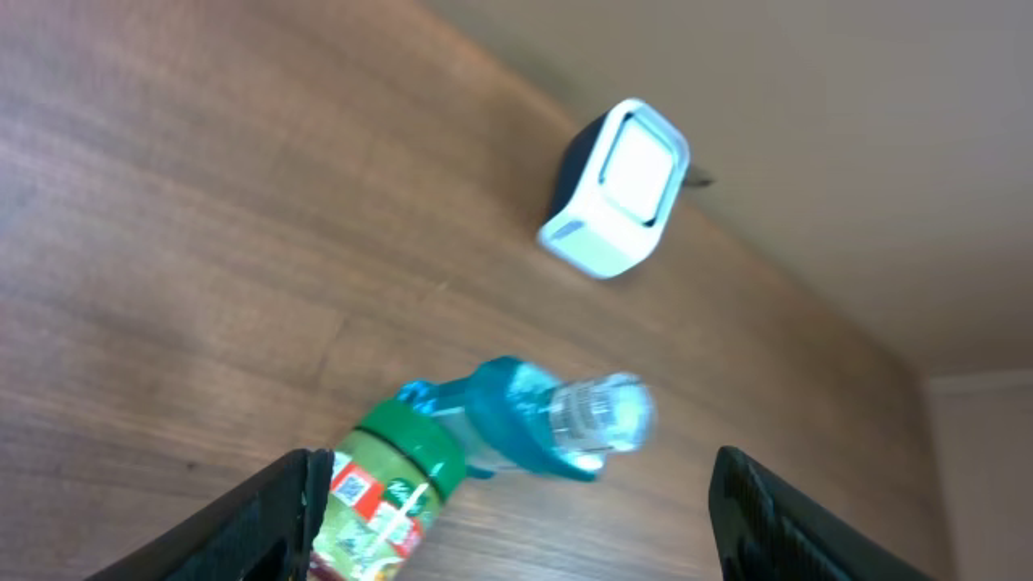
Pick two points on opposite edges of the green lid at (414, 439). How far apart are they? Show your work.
Actual span: about 6.3 cm
Endpoints: (376, 406), (461, 481)
Span in the image = sqrt((461 - 376)^2 + (481 - 406)^2) = 113 px
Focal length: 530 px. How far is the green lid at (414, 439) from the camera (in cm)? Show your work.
Depth = focal length * actual span / span in the image = 530 * 6.3 / 113 = 29.5 cm
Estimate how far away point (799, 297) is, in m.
0.705
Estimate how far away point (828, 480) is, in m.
0.620
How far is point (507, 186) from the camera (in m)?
0.449
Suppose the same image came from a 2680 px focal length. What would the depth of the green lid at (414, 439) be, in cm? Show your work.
Depth = focal length * actual span / span in the image = 2680 * 6.3 / 113 = 149.4 cm
